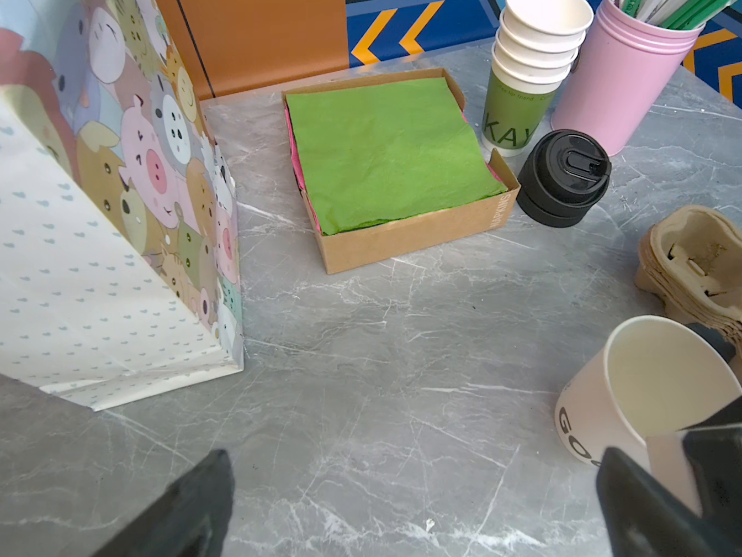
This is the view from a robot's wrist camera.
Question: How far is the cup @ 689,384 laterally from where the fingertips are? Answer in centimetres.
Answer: 19.1 cm to the right.

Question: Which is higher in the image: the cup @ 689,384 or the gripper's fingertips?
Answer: The cup @ 689,384.

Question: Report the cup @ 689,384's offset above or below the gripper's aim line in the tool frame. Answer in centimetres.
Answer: 10.4 cm down.

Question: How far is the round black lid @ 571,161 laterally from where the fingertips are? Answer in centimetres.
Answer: 16.4 cm to the right.

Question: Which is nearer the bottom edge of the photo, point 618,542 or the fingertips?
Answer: Point 618,542.

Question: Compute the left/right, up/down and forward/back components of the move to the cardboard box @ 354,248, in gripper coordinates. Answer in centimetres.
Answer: 6.0 cm to the left, 6.2 cm down and 25.3 cm forward.

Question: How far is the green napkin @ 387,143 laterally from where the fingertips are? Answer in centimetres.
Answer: 3.3 cm to the left.

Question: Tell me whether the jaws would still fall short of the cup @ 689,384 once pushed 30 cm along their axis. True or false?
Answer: False.

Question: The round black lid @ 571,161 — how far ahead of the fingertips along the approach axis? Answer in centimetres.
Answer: 33.6 cm.

